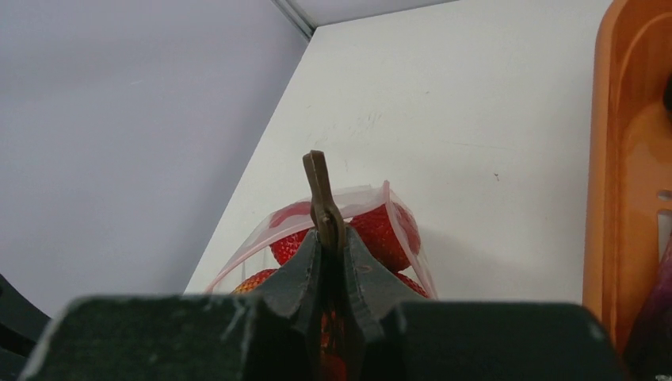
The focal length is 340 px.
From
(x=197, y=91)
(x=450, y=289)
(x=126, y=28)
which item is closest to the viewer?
(x=450, y=289)

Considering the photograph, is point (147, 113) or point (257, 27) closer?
point (147, 113)

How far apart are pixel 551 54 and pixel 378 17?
0.344 metres

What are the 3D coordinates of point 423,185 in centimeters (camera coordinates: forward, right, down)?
(44.3, 12.0, -0.5)

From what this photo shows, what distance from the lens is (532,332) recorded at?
0.100 ft

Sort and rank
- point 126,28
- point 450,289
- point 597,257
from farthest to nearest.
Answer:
1. point 126,28
2. point 450,289
3. point 597,257

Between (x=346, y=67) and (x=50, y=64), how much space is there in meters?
0.471

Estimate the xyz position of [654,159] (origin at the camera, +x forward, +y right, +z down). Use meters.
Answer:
(0.295, 0.285, -0.026)

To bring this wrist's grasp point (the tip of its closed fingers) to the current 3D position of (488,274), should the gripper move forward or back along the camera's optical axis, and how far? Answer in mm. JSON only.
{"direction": "forward", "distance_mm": 204}

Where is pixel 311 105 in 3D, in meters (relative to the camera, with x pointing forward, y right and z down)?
(0.670, -0.038, -0.164)

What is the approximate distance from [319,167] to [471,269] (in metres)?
0.300

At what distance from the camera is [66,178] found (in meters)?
0.544

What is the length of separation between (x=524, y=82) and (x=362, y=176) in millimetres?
245

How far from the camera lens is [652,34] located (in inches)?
9.86

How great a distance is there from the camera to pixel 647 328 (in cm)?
22.7

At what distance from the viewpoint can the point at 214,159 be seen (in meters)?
0.713

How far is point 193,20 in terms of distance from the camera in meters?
0.638

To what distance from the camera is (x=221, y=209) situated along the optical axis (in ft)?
2.438

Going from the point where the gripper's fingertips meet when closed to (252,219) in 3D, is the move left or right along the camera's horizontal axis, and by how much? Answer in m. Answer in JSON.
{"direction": "left", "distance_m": 0.145}

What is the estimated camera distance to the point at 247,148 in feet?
2.503

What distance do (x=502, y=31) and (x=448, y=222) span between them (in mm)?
293

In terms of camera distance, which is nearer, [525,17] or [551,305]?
[551,305]

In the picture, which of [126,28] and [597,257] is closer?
[597,257]

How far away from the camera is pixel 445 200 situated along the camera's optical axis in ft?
1.348

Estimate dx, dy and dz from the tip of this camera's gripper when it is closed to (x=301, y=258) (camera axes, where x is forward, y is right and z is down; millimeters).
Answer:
(-45, -8, 3)

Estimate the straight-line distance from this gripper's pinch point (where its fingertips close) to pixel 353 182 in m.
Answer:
0.376

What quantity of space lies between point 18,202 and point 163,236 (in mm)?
222
